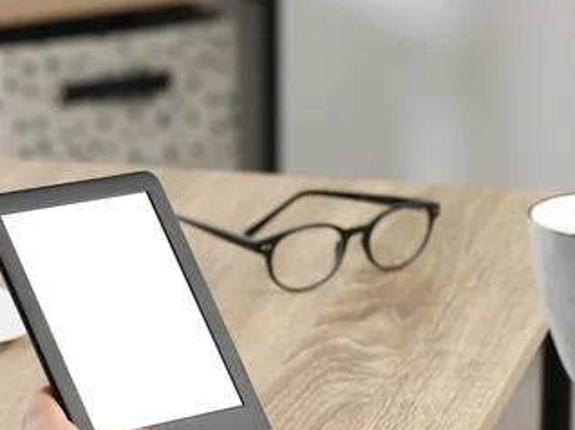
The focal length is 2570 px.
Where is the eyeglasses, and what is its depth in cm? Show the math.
Location: (333, 241)
Edge pixels: (181, 221), (433, 228)
Size in pixels = √((433 − 181)² + (228 − 221)²) = 252 px
Real size ≈ 16.6 cm
Depth = focal length × real size ÷ size in pixels = 2570 × 16.6 ÷ 252 = 169.3 cm
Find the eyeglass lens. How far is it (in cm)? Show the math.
Location: (306, 257)
Edge pixels: (273, 277), (340, 235)
Size in pixels = √((340 − 273)² + (277 − 235)²) = 79 px
Real size ≈ 5.2 cm
Depth = focal length × real size ÷ size in pixels = 2570 × 5.2 ÷ 79 = 169.2 cm
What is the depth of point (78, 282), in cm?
136.0
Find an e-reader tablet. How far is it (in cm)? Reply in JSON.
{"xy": [125, 318], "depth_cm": 136.3}
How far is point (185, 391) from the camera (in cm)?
134.8
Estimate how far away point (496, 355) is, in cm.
153.2
